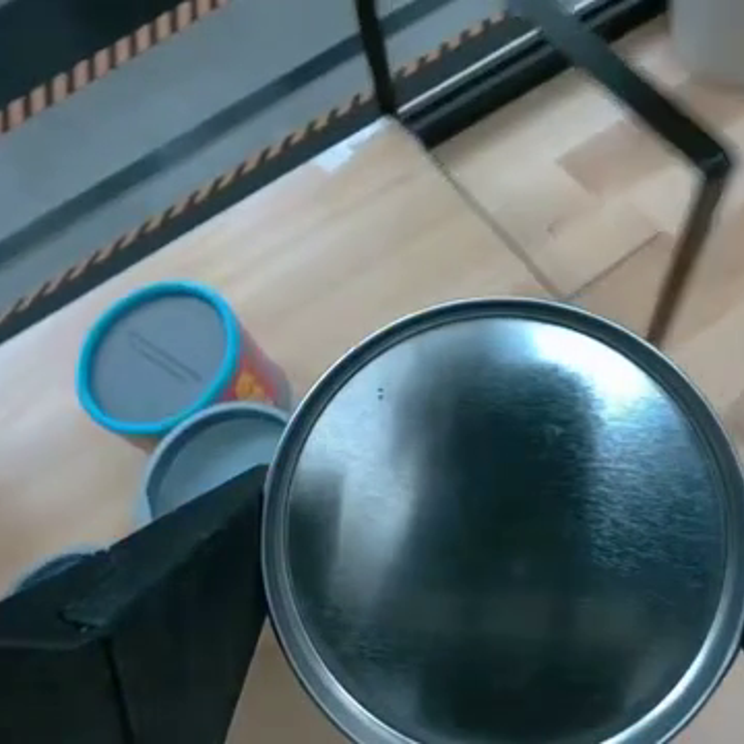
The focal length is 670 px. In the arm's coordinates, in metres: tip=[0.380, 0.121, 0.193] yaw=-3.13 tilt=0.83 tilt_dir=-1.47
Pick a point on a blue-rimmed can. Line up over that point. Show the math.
Blue-rimmed can: pixel (158, 362)
Where the gripper would land: (493, 494)
Error right in the image ~ -0.122 m
Error up in the image ~ 0.084 m
Image right, in the arm's axes = (cos(yaw), sin(yaw)) = (cos(-3.13), sin(-3.13)) = (-1.000, -0.012)
Image up, in the arm's axes = (-sin(yaw), cos(yaw)) = (0.012, -1.000)
Move = error right * image right + error up * image up = -0.122 * (-1.000, -0.012) + 0.084 * (0.012, -1.000) = (0.123, -0.083) m
Target = tip + move = (0.380, 0.121) + (0.123, -0.083) = (0.503, 0.038) m
Length of the move = sqrt(0.123**2 + (-0.083)**2) = 0.148 m
Lined up to begin with (within 0.02 m)? 0.148 >= 0.02, so no
